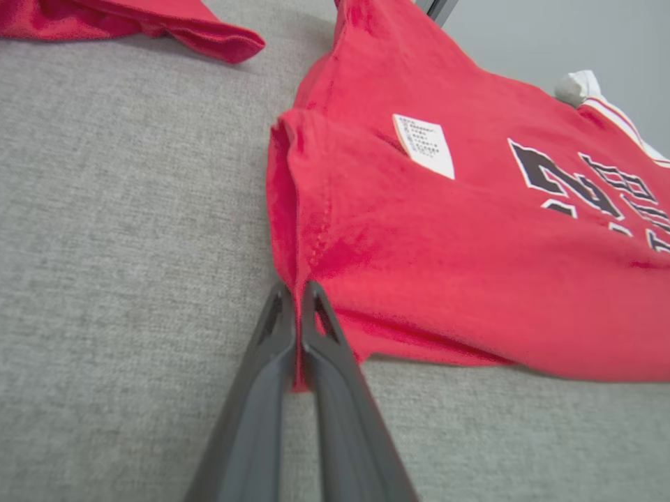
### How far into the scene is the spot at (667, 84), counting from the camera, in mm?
Roughly 740 millimetres from the viewpoint.

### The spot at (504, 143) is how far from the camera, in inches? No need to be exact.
The camera is 9 inches from the spot at (504, 143).

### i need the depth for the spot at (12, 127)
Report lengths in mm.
About 103 millimetres.

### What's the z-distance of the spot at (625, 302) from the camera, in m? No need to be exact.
0.17 metres or so.

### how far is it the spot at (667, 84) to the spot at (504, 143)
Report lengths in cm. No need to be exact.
The distance is about 83 centimetres.

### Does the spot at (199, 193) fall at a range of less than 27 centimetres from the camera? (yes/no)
Yes

